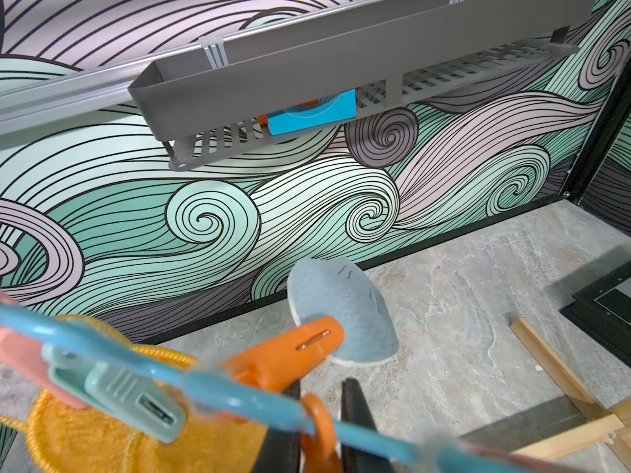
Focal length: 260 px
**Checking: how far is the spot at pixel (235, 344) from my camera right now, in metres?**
0.473

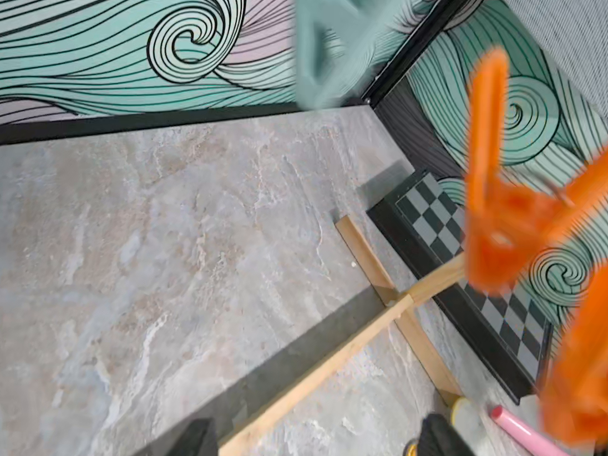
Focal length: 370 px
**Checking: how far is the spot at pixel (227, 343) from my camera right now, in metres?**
0.370

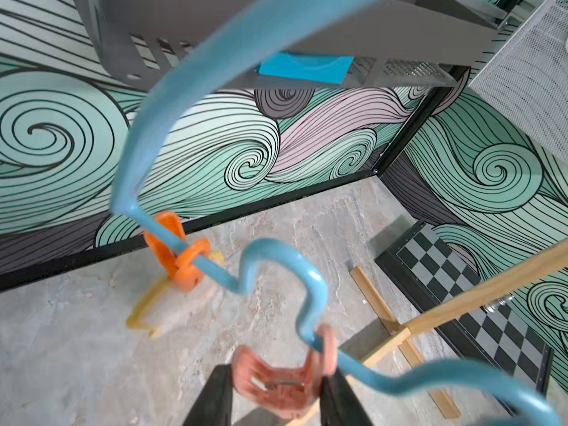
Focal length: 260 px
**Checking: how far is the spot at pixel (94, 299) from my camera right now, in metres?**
0.359

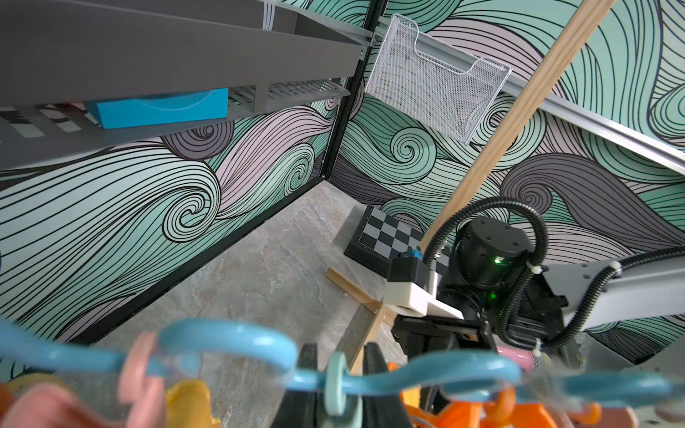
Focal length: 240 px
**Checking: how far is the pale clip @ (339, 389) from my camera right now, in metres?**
0.068

